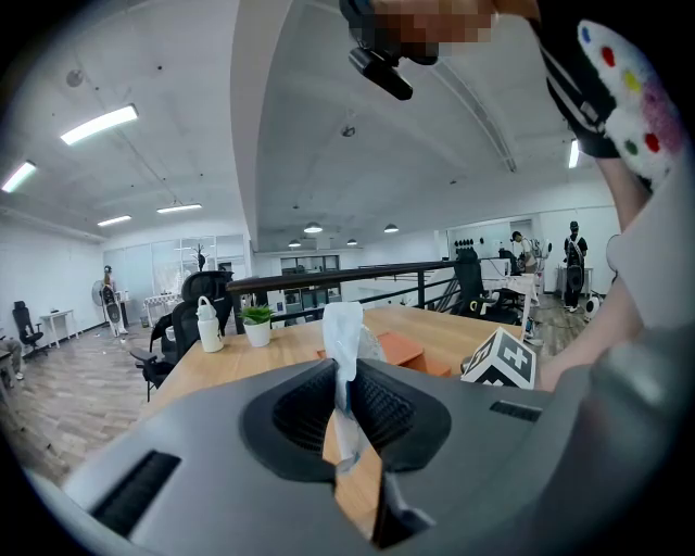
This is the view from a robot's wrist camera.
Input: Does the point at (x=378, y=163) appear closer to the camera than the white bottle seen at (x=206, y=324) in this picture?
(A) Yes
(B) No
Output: B
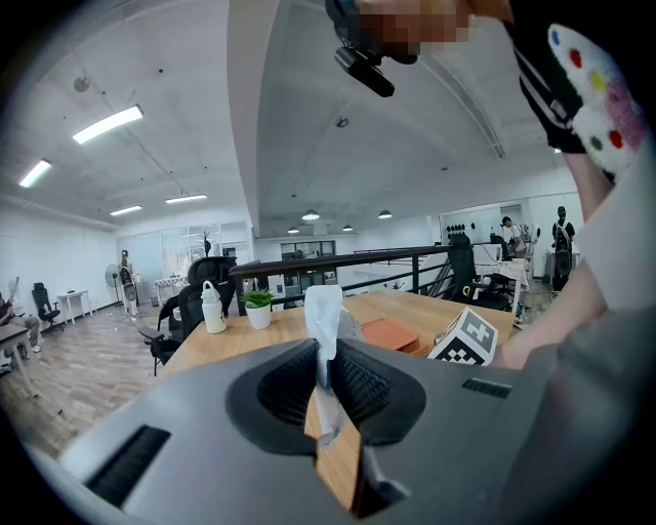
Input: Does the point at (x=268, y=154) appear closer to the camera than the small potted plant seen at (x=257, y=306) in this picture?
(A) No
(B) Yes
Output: A
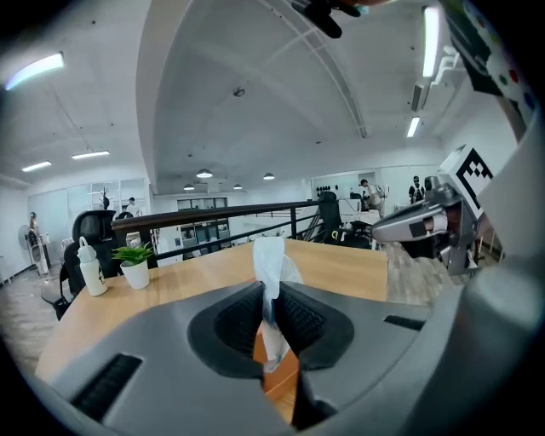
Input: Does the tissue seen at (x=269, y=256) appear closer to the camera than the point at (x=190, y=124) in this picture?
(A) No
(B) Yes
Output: B
